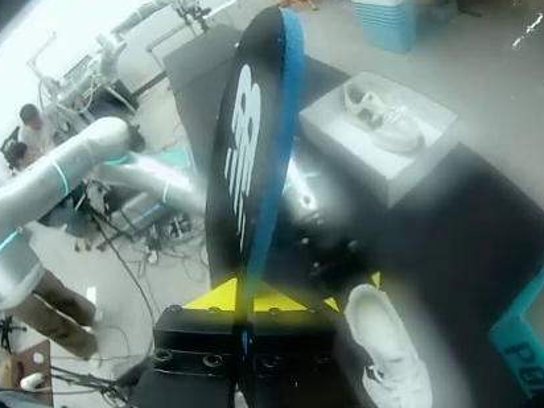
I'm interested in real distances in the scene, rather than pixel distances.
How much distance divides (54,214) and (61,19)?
2932 millimetres

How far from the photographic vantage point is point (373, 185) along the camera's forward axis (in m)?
0.628

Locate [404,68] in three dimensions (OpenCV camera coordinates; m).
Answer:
(1.208, -1.166, 2.060)

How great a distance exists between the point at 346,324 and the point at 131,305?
5.697ft

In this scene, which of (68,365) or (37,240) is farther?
(37,240)

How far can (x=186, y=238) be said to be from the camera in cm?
187.1

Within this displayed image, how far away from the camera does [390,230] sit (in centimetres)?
59.1

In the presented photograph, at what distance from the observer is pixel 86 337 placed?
1540mm

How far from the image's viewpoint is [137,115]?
144.40 inches

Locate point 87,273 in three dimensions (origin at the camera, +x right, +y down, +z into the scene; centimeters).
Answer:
(-166.0, 68.5, 209.8)

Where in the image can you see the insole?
(246,163)

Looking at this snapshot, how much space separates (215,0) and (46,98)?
3.396 m

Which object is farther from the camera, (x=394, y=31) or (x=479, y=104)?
(x=394, y=31)

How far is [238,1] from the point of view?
3.617 meters

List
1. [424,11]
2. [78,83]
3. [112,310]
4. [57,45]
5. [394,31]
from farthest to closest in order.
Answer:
[57,45] > [424,11] > [394,31] > [112,310] > [78,83]

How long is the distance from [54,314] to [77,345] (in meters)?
0.286

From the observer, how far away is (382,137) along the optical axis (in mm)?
703

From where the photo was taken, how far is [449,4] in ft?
6.871
